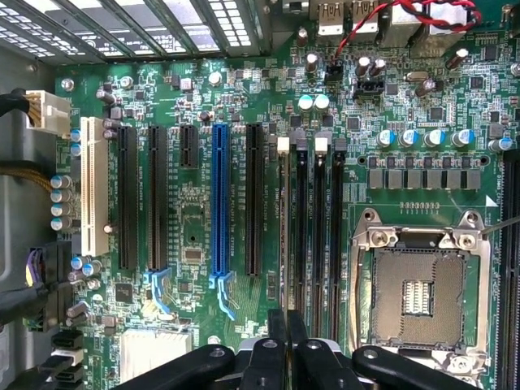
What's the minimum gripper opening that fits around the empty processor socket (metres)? 0.048 meters or so.
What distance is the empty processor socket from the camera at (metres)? It's 0.184 meters away.
